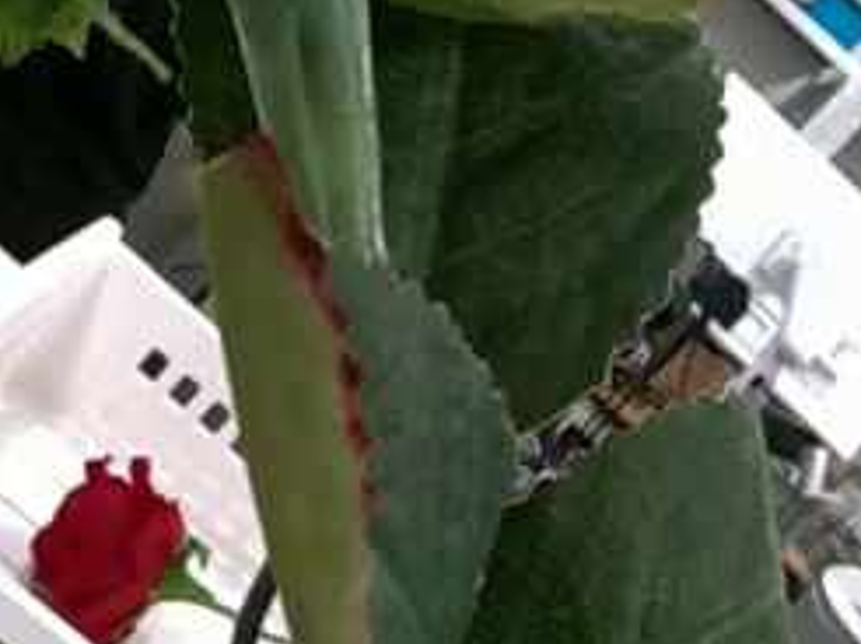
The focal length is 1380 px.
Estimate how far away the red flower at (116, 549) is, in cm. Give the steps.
Physical span: about 6.0 cm
Edge pixels: (60, 507), (158, 581)
Span in the image = sqrt((158 - 60)^2 + (581 - 507)^2) = 123 px
Distance from the camera = focal length * physical span / span in the image = 1380 * 6.0 / 123 = 67.3 cm
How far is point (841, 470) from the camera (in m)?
3.268
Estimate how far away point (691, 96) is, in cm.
10.2
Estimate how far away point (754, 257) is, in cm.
282.0
